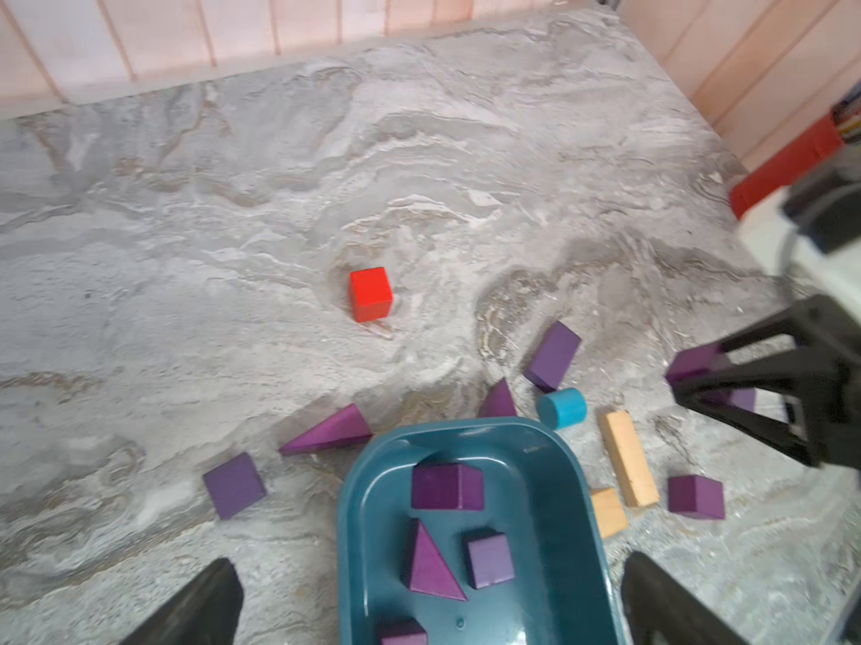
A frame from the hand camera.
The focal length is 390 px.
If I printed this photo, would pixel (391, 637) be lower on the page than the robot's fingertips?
Yes
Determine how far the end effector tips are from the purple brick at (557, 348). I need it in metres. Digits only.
0.281
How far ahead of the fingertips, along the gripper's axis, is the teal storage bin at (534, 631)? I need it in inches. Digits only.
4.0
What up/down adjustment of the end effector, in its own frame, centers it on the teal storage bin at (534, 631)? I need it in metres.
down 0.205
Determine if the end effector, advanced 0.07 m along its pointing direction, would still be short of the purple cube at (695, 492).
Yes
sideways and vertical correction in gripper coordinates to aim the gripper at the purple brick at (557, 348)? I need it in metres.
right 0.113, down 0.066
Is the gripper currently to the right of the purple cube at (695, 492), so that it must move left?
No
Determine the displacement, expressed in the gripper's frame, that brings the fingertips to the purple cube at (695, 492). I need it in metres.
right 0.218, down 0.152, forward 0.173
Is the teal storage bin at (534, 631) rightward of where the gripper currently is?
Yes
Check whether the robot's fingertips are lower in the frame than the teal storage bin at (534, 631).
No
